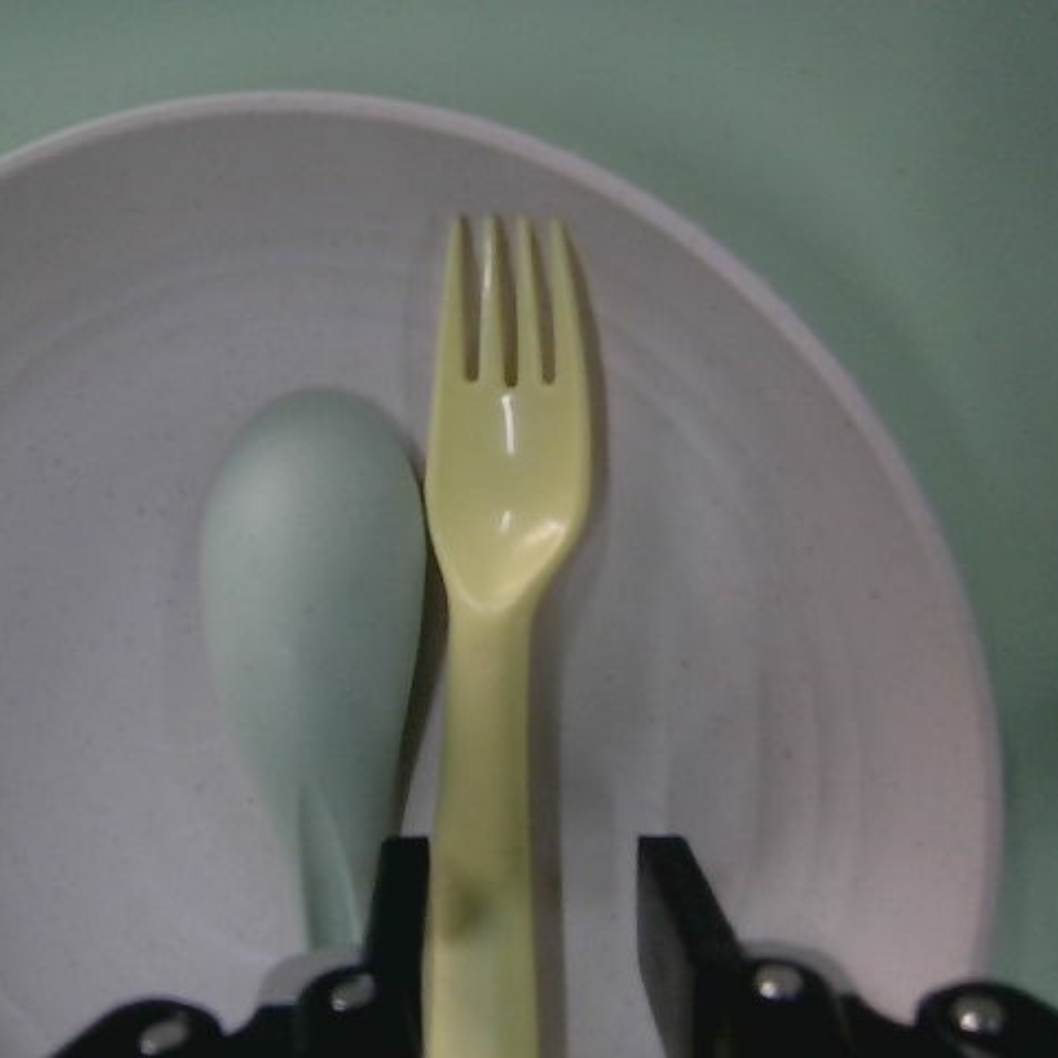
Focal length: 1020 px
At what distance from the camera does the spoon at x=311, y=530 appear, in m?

0.151 m

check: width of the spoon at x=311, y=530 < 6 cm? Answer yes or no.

Yes

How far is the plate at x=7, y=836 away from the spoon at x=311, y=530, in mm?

83 mm

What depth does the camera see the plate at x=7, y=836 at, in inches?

7.0 in

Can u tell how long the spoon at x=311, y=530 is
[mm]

90 mm

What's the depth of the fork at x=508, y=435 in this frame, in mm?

153 mm

